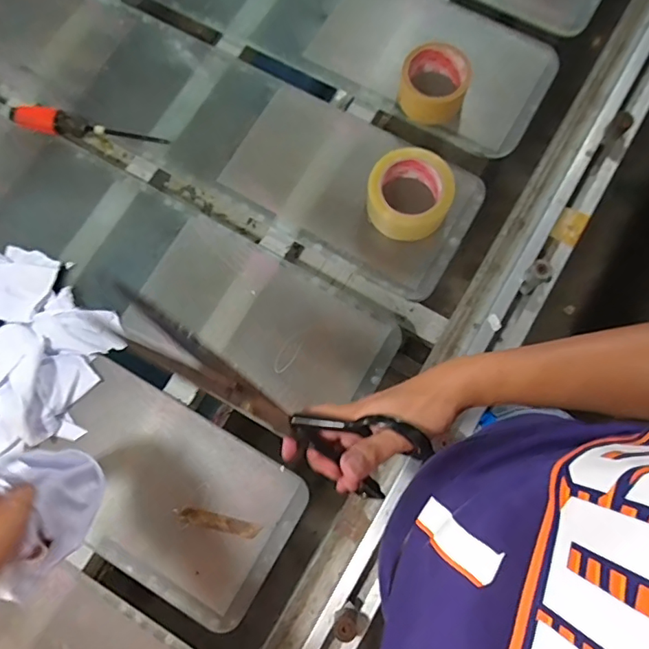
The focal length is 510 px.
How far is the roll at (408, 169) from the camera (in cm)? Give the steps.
Edge pixels: (411, 147), (411, 242)
Real span across the line of sight ≈ 12.5 cm
Span in the image = 242 − 147 = 95 px
Depth = focal length × real span ÷ span in the image = 510 × 12.5 ÷ 95 = 67.1 cm
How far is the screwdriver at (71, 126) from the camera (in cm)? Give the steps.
Edge pixels: (9, 112), (169, 143)
Real span across the line of sight ≈ 22.9 cm
Span in the image = √((169 − 9)² + (143 − 112)²) = 163 px
Depth = focal length × real span ÷ span in the image = 510 × 22.9 ÷ 163 = 71.7 cm
